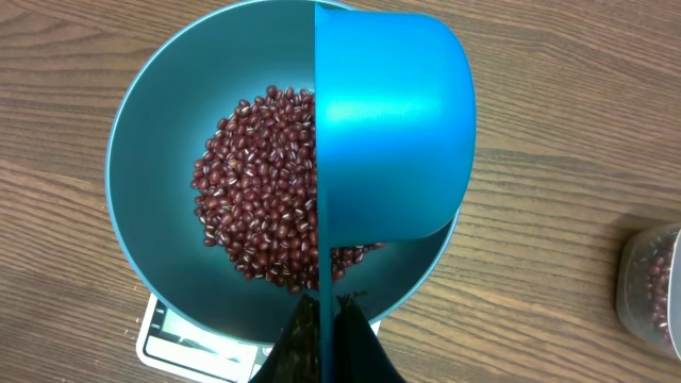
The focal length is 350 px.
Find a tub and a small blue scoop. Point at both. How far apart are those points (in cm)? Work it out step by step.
Tub: at (655, 287), depth: about 21.3 cm
Small blue scoop: at (394, 128), depth: about 9.1 cm
Gap across the image: about 19.9 cm
Depth gap = 21.3 - 9.1 = 12.2 cm
Straight-line distance = sqrt(gap across the image^2 + depth gap^2) = sqrt(19.9^2 + 12.2^2) = 23.3 cm
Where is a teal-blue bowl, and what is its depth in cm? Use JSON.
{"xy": [150, 138], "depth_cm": 18.2}
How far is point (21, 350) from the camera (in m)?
0.24
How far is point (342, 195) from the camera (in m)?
0.09
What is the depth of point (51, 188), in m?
0.26
